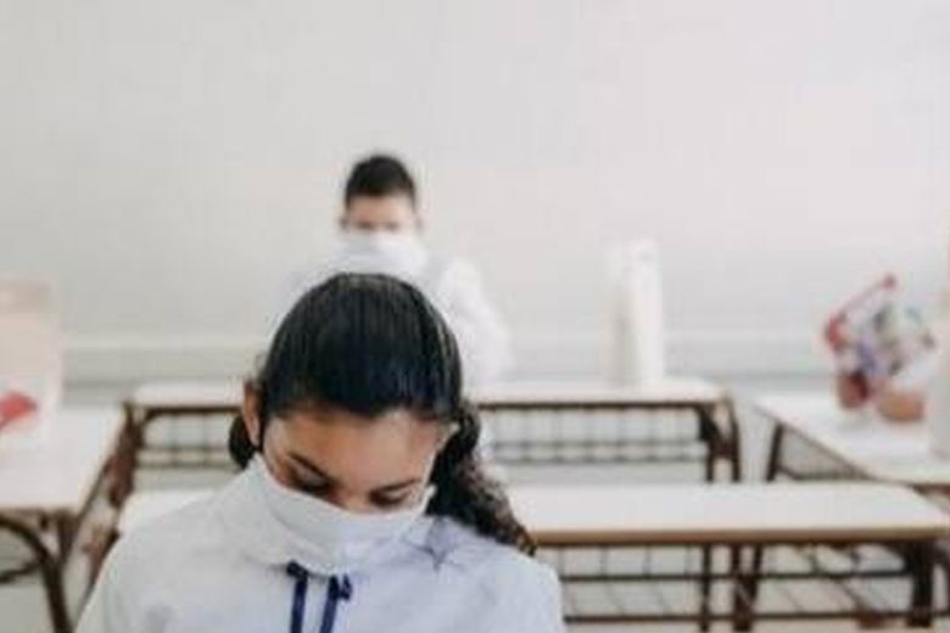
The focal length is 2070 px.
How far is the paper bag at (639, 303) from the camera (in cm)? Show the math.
Edges: (638, 238), (639, 388)
Physical size ≈ 30.9 cm
Apparent size = √((639 − 638)² + (388 − 238)²) = 150 px
Depth = focal length × physical size / apparent size = 2070 × 30.9 / 150 = 426.4 cm
